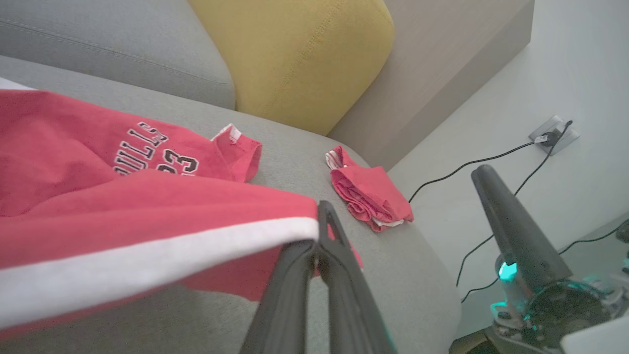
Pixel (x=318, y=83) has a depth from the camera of 0.610 metres.
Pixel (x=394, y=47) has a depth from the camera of 0.725 metres.
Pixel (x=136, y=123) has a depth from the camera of 0.204 metres.
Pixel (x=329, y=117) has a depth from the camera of 0.748 metres.
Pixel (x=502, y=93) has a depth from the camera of 0.771 metres.
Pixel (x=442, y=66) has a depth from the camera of 0.645 metres.
